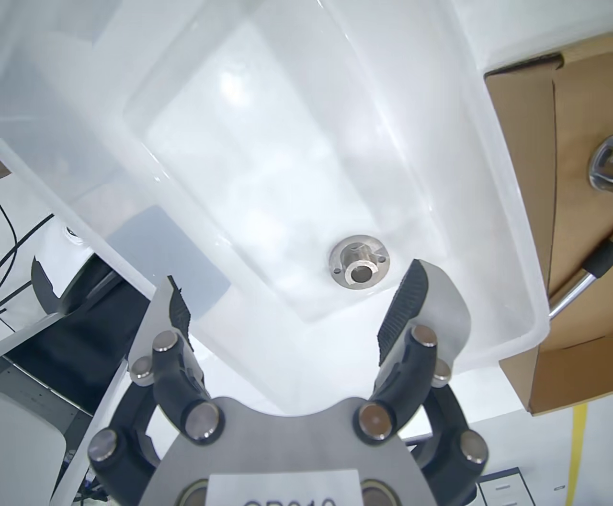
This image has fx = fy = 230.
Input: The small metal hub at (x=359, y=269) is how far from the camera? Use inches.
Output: The camera is 8.4 inches from the small metal hub at (x=359, y=269).
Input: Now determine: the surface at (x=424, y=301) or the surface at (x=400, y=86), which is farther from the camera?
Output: Farther: the surface at (x=400, y=86)
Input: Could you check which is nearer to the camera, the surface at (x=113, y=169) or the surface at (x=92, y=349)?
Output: The surface at (x=113, y=169) is in front.
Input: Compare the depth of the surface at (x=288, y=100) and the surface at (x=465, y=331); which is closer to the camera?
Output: the surface at (x=465, y=331)
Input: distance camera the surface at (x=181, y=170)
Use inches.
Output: 7.5 inches, roughly.
